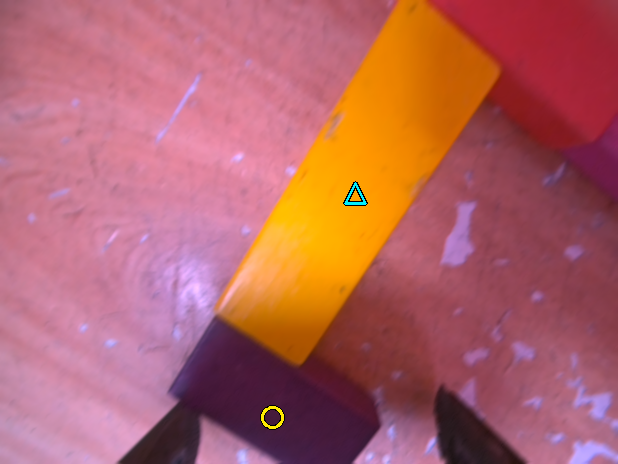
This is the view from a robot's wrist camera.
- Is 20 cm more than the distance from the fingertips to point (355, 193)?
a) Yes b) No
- a
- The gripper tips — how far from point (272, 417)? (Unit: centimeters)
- 1.7 cm.
